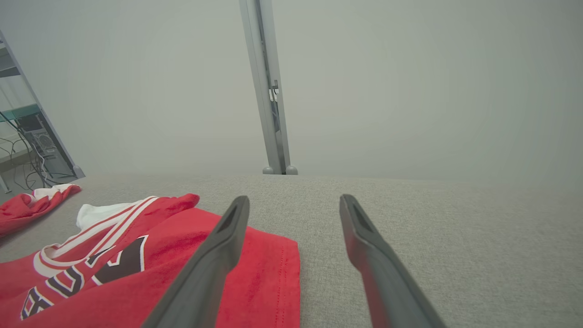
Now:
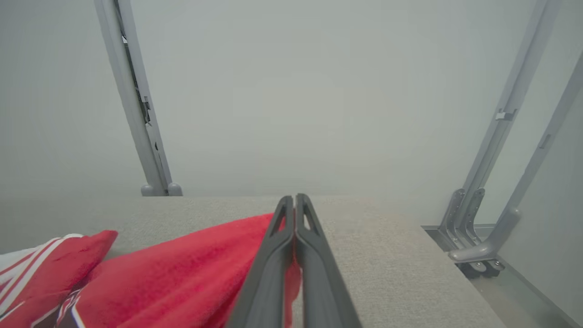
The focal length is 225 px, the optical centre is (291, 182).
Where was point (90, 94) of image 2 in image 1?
[229, 82]
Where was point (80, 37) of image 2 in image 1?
[223, 27]
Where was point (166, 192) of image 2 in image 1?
[284, 173]
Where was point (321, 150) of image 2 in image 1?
[464, 129]
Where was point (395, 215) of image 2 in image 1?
out of view
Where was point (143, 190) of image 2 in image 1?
[264, 171]
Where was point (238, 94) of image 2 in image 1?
[369, 68]
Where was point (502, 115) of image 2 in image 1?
out of view
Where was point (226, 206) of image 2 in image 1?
[378, 186]
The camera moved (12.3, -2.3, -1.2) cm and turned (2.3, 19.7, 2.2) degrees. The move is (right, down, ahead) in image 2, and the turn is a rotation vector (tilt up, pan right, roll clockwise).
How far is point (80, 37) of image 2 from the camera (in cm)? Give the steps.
In image 1: (223, 27)
Lens distortion: too large to triangulate
Depth by eye ≈ 50.7 cm
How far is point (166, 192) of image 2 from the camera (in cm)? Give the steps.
In image 1: (284, 173)
Lens distortion: small
With the camera's turn undone = (284, 173) rotated by (-2.3, -19.7, -2.2) degrees = (202, 184)
Shift in x = 202 - 166 = 36 px
Pixels from centre = 202 - 291 = -89 px
Depth = (focal length · move right - pixels from centre · move ahead) / shift = (225 · 12.3 - (-89) · (-1.2)) / 36 = (2767.5 - 106.8) / 36 = 2660.7 / 36 = 73.9 cm
